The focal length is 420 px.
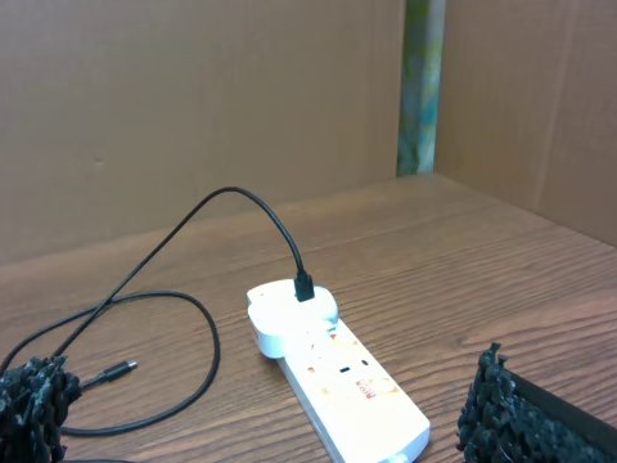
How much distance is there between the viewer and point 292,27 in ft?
1.887

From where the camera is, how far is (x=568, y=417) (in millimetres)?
71

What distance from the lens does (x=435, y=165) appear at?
75.5 cm

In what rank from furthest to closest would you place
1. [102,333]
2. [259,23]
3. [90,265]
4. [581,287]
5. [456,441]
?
1. [259,23]
2. [90,265]
3. [581,287]
4. [102,333]
5. [456,441]

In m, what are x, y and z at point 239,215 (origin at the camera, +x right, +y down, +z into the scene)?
(-0.107, -0.025, 0.635)

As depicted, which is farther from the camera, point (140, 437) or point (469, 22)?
point (469, 22)

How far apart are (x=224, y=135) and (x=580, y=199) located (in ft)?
1.518

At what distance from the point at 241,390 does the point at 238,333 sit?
6.9 cm

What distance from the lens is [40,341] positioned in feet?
1.266

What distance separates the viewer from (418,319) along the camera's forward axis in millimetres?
397

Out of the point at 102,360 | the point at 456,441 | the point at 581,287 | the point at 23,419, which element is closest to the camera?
the point at 23,419

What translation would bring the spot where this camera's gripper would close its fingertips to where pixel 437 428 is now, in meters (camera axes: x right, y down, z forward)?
(0.096, 0.100, 0.197)

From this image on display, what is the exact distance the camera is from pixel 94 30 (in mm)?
484

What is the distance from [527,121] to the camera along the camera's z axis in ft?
1.872

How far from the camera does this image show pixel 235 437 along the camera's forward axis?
289 mm

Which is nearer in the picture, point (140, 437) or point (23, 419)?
point (23, 419)

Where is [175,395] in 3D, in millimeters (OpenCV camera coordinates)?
(-107, 131, 324)

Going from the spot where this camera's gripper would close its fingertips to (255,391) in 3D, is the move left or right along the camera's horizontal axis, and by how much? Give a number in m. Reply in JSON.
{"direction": "left", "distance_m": 0.034}

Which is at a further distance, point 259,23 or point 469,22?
point 469,22

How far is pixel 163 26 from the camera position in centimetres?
51.2

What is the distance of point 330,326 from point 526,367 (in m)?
0.156

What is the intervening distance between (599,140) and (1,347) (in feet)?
2.197

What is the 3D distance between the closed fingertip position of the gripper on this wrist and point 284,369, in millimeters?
250

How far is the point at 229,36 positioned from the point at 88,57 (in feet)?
0.597

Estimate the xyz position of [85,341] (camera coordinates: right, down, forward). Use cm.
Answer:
(-21.6, 10.7, 38.5)

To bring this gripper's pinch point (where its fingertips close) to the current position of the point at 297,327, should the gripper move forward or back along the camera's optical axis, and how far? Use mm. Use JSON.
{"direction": "forward", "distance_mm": 223}

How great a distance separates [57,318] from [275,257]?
25.3 cm
